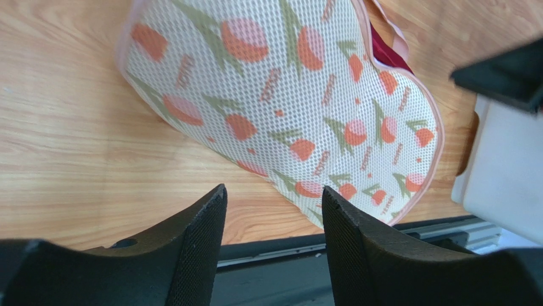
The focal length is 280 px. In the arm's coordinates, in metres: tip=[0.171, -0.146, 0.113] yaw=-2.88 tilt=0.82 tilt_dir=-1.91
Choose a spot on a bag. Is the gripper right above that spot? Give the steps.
Bag: pixel (257, 72)
Going straight down, the gripper lands at: (210, 152)
Offset right in the picture ≈ 0.009 m
Offset up in the picture ≈ 0.063 m
Picture right, in the arm's axes = (cos(yaw), sin(yaw)) = (cos(-2.88), sin(-2.88)) = (-0.966, -0.259)
Picture up, in the arm's axes = (-sin(yaw), cos(yaw)) = (0.259, -0.966)
Move = offset right * picture right + offset up * picture up = 0.009 * (-0.966, -0.259) + 0.063 * (0.259, -0.966) = (0.008, -0.063) m
Goal = tip + move = (0.171, -0.146) + (0.008, -0.063) = (0.179, -0.209) m
Distance to move = sqrt(0.008^2 + (-0.063)^2) = 0.064 m
Lined up (within 0.02 m)? 0.064 >= 0.02, so no
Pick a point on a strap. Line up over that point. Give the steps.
Strap: pixel (398, 41)
Going straight down, the gripper lands at: (210, 152)
Offset right in the picture ≈ 0.224 m
Offset up in the picture ≈ 0.110 m
Picture right, in the arm's axes = (cos(yaw), sin(yaw)) = (cos(-2.88), sin(-2.88)) = (-0.966, -0.259)
Picture up, in the arm's axes = (-sin(yaw), cos(yaw)) = (0.259, -0.966)
Move = offset right * picture right + offset up * picture up = 0.224 * (-0.966, -0.259) + 0.110 * (0.259, -0.966) = (-0.188, -0.164) m
Goal = tip + move = (0.171, -0.146) + (-0.188, -0.164) = (-0.017, -0.310) m
Distance to move = sqrt((-0.188)^2 + (-0.164)^2) = 0.249 m
Already lined up (within 0.02 m)? 0.249 >= 0.02, so no
